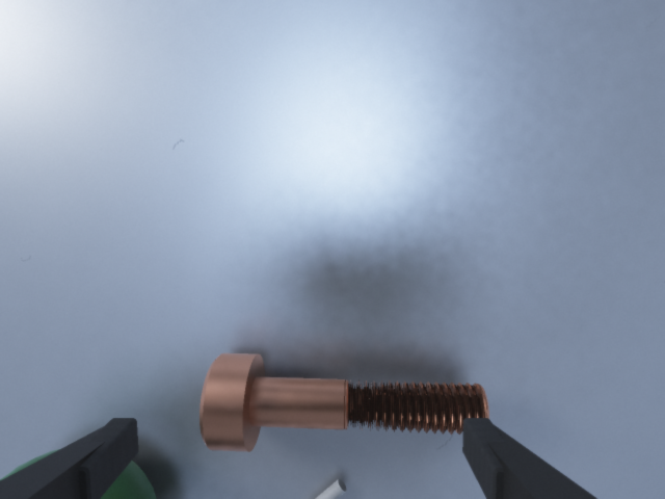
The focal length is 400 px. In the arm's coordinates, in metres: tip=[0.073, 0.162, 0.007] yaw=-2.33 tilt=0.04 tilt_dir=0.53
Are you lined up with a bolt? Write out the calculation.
Bolt: at (322, 403)
Spot straight below the gripper: (318, 360)
Gap right in the image: about 0.003 m
Gap up in the image: about -0.006 m
Image right, in the arm's axes = (cos(yaw), sin(yaw)) = (cos(-2.33), sin(-2.33)) = (-0.688, -0.725)
Image up, in the arm's axes = (-sin(yaw), cos(yaw)) = (0.725, -0.688)
Move = gap right * image right + gap up * image up = 0.003 * (-0.688, -0.725) + (-0.006) * (0.725, -0.688) = (-0.006, 0.002) m
Target = tip + move = (0.073, 0.162) + (-0.006, 0.002) = (0.067, 0.164) m
Length of the move = sqrt((-0.006)^2 + 0.002^2) = 0.006 m
Lined up (within 0.02 m)? 0.006 < 0.02, so yes
